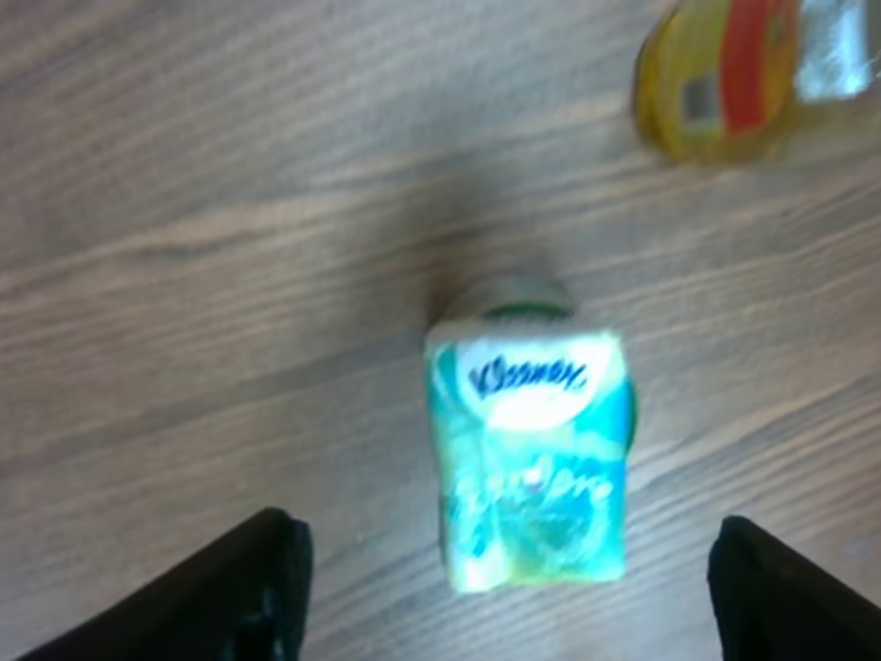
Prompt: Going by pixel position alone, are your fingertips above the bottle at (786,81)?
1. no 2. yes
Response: 1.

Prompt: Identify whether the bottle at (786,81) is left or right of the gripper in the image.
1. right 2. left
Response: 1.

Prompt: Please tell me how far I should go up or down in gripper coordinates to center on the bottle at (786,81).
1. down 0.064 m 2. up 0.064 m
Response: 2.

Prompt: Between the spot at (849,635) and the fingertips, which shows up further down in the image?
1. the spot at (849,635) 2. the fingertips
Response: 1.

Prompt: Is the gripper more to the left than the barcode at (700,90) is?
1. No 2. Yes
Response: 2.

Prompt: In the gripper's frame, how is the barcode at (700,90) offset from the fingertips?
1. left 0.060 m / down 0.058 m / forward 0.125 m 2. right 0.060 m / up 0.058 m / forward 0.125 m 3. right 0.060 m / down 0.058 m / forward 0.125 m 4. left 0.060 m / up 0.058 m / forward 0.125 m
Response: 2.

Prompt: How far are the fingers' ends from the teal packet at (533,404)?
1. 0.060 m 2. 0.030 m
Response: 1.

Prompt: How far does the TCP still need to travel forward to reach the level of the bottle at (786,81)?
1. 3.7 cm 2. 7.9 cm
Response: 2.

